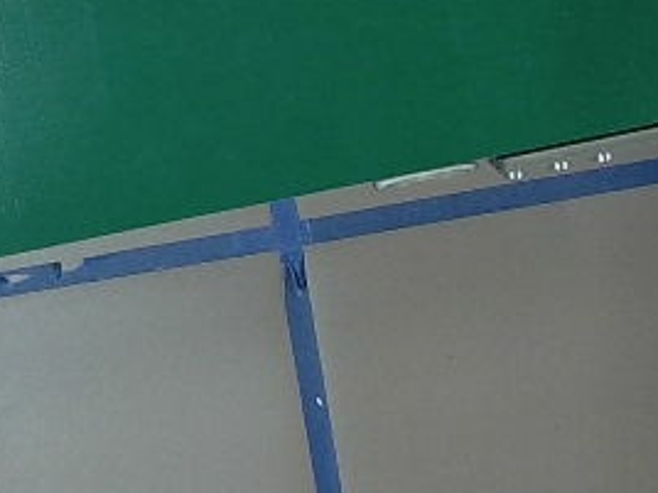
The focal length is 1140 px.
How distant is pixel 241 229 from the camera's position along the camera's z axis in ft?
1.421

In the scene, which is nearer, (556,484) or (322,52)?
(322,52)

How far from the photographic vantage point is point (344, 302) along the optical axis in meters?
0.443

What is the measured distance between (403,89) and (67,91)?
0.104 metres

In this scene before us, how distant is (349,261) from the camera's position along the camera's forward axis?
0.439 metres

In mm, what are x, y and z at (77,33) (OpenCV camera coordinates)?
(-77, -65, 342)

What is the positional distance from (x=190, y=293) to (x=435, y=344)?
0.097 meters

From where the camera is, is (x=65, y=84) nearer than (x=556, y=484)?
Yes

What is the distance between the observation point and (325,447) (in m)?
0.458

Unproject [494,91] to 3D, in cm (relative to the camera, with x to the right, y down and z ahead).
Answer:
(5.1, -4.8, 35.1)

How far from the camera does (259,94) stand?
1.143ft

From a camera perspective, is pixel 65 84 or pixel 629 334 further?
pixel 629 334

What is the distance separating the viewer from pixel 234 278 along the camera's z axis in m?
0.438

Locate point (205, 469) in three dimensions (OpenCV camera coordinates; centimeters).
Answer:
(-4.9, 8.8, 45.8)

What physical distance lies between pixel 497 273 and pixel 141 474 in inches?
6.30

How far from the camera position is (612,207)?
0.439m

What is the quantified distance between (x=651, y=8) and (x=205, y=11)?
0.445ft

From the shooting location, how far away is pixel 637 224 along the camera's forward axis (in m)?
0.442

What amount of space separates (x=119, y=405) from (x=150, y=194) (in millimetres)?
126

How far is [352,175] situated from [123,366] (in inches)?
5.62

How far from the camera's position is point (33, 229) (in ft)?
1.161
